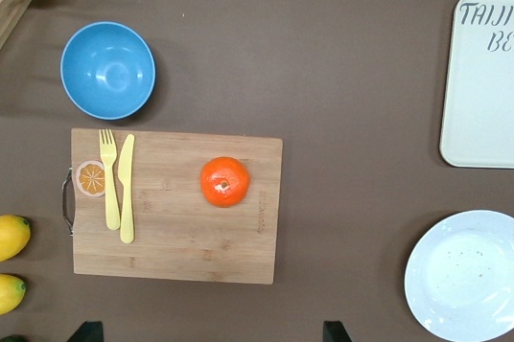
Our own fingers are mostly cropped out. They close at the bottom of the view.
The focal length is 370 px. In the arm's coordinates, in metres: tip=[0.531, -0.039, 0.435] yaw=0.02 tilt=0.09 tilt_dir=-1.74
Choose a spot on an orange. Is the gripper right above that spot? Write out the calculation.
Orange: pixel (224, 182)
Going straight down, the gripper lands at: (235, 186)
Gap right in the image ≈ -0.015 m
Gap up in the image ≈ 0.005 m
Image right, in the arm's axes = (cos(yaw), sin(yaw)) = (cos(0.02), sin(0.02)) = (1.000, 0.020)
Image up, in the arm's axes = (-sin(yaw), cos(yaw)) = (-0.020, 1.000)
Move = gap right × image right + gap up × image up = -0.015 × (1.000, 0.020) + 0.005 × (-0.020, 1.000) = (-0.015, 0.005) m
New position = tip + move = (0.531, -0.039) + (-0.015, 0.005) = (0.516, -0.034) m
Distance to move = √((-0.015)² + 0.005²) = 0.016 m
Lined up (within 0.02 m)? 0.016 < 0.02, so yes
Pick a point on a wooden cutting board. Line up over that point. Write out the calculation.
Wooden cutting board: pixel (177, 234)
Going straight down, the gripper lands at: (235, 186)
Gap right in the image ≈ -0.096 m
Gap up in the image ≈ -0.086 m
Image right, in the arm's axes = (cos(yaw), sin(yaw)) = (cos(0.02), sin(0.02)) = (1.000, 0.020)
Image up, in the arm's axes = (-sin(yaw), cos(yaw)) = (-0.020, 1.000)
Move = gap right × image right + gap up × image up = -0.096 × (1.000, 0.020) + (-0.086) × (-0.020, 1.000) = (-0.094, -0.088) m
New position = tip + move = (0.531, -0.039) + (-0.094, -0.088) = (0.437, -0.127) m
Distance to move = √((-0.094)² + (-0.088)²) = 0.129 m
Lined up to begin with (within 0.02 m)? 0.129 ≥ 0.02, so no
